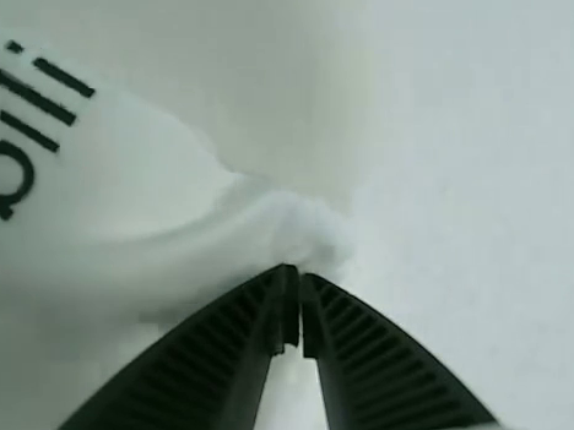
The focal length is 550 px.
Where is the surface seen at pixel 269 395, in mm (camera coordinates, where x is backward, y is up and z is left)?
(-144, -46, 4)

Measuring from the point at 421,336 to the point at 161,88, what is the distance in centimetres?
8.5

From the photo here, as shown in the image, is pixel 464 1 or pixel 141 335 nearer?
pixel 464 1

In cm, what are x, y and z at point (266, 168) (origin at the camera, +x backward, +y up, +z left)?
(-12.6, 1.1, 0.5)

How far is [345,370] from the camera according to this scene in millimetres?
97

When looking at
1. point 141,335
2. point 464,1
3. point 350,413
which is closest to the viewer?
point 350,413

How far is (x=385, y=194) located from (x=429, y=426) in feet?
0.189

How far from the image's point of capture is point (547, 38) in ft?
0.378

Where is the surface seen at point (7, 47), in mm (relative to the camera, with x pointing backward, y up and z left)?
(-121, 36, 59)

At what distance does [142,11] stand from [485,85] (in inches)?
2.95

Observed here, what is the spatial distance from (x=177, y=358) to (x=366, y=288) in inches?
2.04

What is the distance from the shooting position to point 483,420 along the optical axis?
0.083 meters

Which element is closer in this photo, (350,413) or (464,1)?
(350,413)

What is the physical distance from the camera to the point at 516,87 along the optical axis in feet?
0.389

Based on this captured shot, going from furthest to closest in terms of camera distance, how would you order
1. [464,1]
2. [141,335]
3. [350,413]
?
[141,335], [464,1], [350,413]

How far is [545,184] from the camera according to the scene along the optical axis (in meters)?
0.124

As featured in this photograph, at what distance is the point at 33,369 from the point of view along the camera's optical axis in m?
0.142

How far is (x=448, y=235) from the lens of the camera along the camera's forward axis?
129mm

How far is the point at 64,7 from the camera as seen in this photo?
4.67 inches

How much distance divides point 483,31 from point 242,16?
0.169 feet

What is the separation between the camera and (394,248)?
0.130m

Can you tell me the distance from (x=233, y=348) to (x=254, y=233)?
32 mm

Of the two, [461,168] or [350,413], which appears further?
[461,168]
